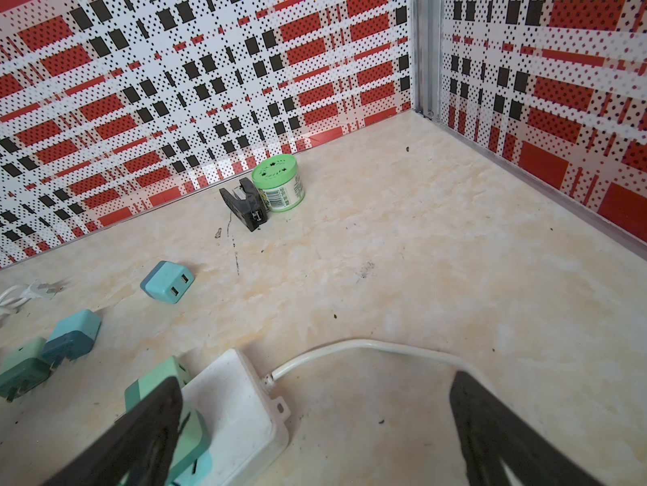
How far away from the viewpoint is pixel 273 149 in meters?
0.560

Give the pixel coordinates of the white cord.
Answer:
(360, 344)

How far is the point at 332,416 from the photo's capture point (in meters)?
0.202

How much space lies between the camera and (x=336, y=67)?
19.36 inches

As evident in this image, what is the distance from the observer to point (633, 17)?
231 millimetres

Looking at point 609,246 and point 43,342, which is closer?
point 609,246

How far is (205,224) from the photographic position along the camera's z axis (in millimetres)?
424

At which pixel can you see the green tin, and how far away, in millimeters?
(278, 176), 362 millimeters

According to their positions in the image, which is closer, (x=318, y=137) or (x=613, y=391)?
(x=613, y=391)

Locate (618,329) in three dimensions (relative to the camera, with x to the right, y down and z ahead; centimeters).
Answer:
(20.3, 5.6, 19.5)

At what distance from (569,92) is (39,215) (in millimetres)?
875

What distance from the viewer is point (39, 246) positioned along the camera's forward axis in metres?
0.559

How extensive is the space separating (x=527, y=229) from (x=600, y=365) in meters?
0.122

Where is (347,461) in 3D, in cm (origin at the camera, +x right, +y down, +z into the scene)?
(1.6, 13.5, 18.3)

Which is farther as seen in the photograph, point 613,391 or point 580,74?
point 580,74

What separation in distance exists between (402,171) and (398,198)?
0.182ft

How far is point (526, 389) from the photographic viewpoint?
185mm

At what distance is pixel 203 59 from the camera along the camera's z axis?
44.2 centimetres

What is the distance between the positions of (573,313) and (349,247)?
0.191 m
